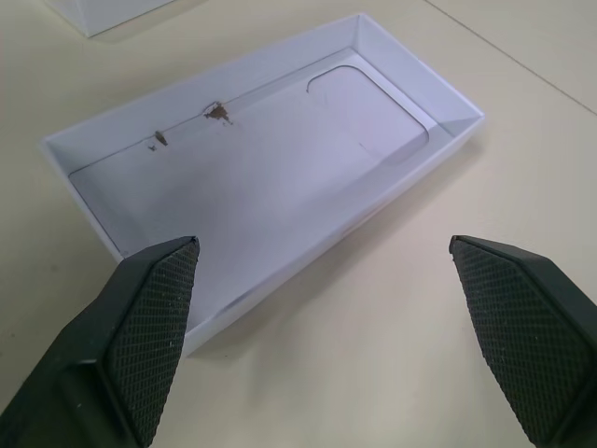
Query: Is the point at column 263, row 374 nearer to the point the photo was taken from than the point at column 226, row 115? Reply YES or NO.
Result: YES
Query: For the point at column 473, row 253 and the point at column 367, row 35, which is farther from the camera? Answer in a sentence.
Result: Of the point at column 473, row 253 and the point at column 367, row 35, the camera is farther from the point at column 367, row 35.
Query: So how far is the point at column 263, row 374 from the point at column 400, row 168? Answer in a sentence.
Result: The vector from the point at column 263, row 374 to the point at column 400, row 168 has a length of 14.2 cm.
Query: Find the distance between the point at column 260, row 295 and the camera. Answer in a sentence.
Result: In this image, the depth of the point at column 260, row 295 is roughly 16.2 cm.
